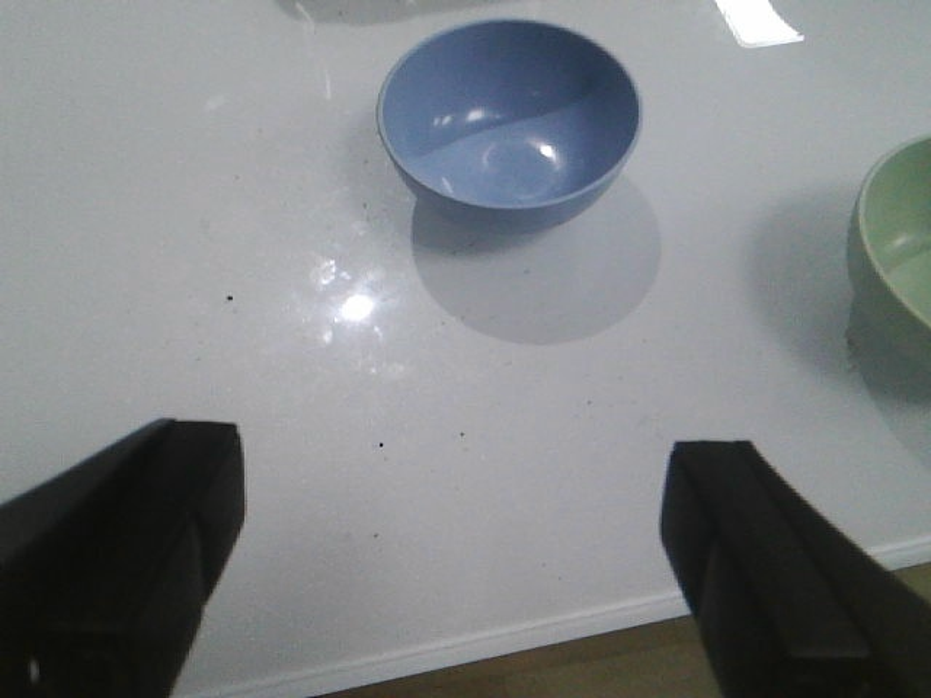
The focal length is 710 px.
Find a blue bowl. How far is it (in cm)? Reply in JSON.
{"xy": [509, 117], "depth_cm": 42.4}
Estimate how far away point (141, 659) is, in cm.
7.2
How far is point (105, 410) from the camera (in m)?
0.346
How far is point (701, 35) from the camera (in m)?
0.469
